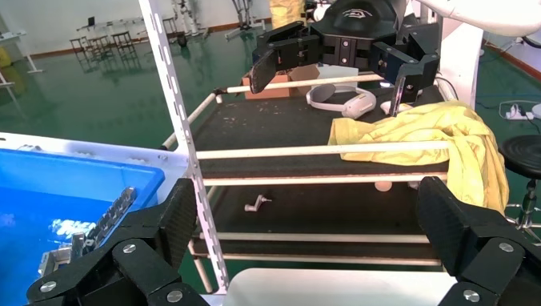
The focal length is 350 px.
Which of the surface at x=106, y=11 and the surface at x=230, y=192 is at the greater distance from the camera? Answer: surface at x=106, y=11
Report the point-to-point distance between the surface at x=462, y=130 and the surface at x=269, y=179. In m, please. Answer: 0.64
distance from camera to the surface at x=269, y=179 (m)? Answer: 1.20
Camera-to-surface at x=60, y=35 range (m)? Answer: 6.16
